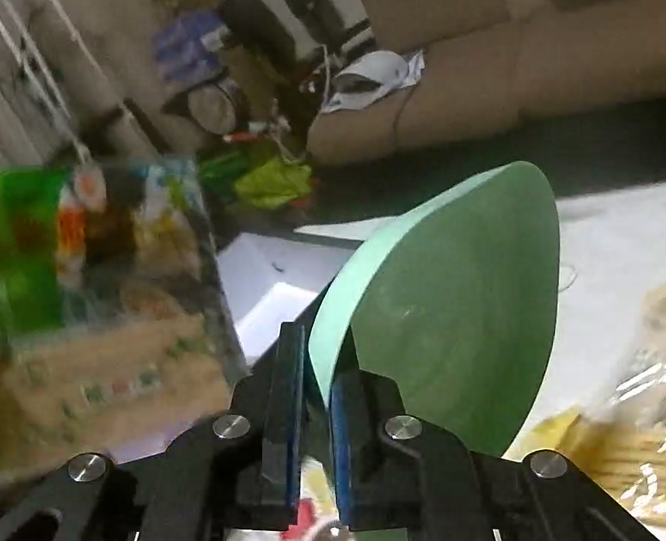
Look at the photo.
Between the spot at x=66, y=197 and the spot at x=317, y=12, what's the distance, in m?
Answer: 1.75
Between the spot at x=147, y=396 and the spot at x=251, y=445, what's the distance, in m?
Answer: 0.28
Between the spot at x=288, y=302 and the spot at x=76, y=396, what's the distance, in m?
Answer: 0.41
